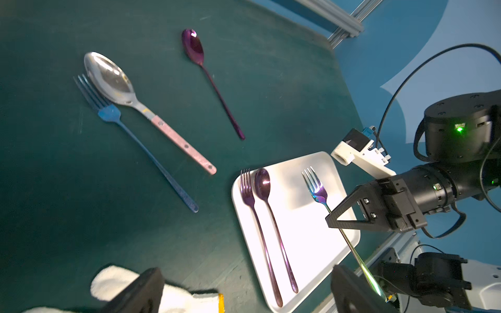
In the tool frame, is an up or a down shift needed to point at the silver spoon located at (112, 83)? up
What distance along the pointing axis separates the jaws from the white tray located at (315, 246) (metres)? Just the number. 0.186
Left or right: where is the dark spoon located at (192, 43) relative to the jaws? left
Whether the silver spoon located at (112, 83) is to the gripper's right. No
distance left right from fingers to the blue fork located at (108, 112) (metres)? left by 0.181
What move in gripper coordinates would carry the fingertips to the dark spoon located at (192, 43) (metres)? left by 0.100; up by 0.130; forward by 0.313
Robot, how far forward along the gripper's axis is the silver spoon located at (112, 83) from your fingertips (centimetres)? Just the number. 18.5
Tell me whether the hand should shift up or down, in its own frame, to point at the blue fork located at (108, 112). up
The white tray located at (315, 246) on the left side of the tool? No
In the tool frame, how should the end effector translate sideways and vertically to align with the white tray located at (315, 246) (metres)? right by 0.138; down by 0.206
